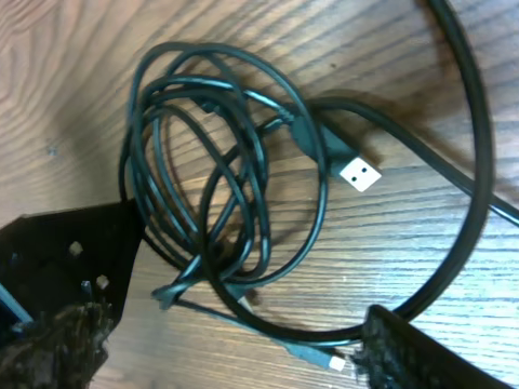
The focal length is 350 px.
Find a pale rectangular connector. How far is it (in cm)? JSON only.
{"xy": [360, 173], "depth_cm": 14.7}
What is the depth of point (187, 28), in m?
0.169
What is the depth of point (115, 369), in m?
0.331
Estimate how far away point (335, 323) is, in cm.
18.5
